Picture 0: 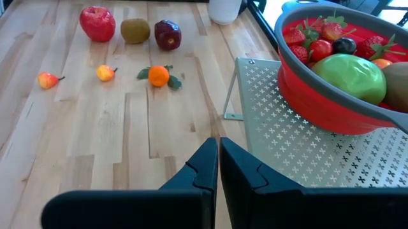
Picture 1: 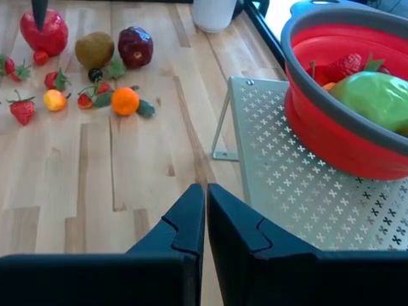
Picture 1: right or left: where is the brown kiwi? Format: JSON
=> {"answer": "left"}
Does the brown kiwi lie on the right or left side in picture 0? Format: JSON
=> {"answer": "left"}
